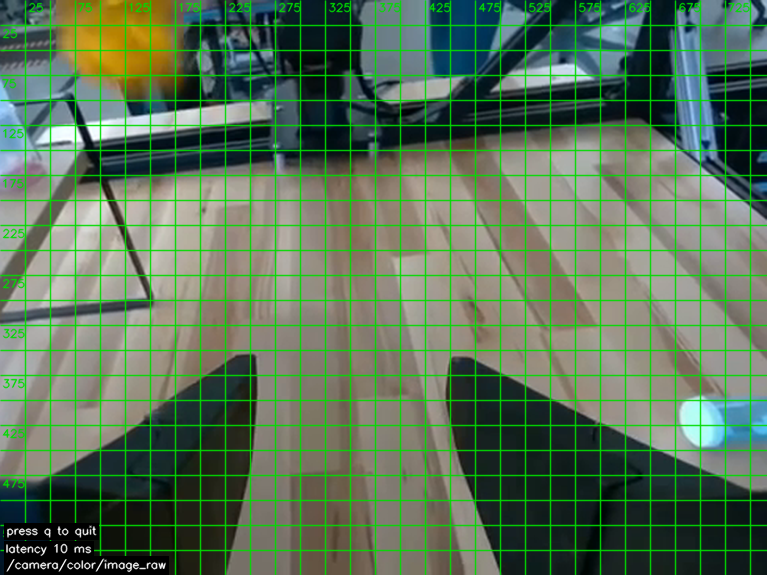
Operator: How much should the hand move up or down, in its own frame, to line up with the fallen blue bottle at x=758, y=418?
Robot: 10.7cm down
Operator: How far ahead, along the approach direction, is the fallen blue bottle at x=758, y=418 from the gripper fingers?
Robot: Approximately 14.6cm
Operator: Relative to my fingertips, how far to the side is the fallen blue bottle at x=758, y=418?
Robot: 23.4cm right
